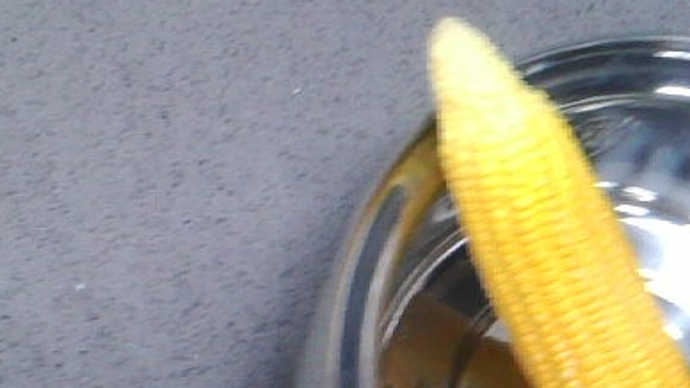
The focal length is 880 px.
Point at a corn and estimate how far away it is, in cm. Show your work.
Pixel: (550, 246)
Endpoints: (487, 291), (621, 228)
Size in pixels = √((621 - 487)² + (291 - 228)²) = 148 px
True size ≈ 4.6 cm
Depth = focal length × true size / size in pixels = 880 × 4.6 / 148 = 27.4 cm
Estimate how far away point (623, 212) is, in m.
0.357
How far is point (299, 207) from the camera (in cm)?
40.7
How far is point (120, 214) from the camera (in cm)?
39.3
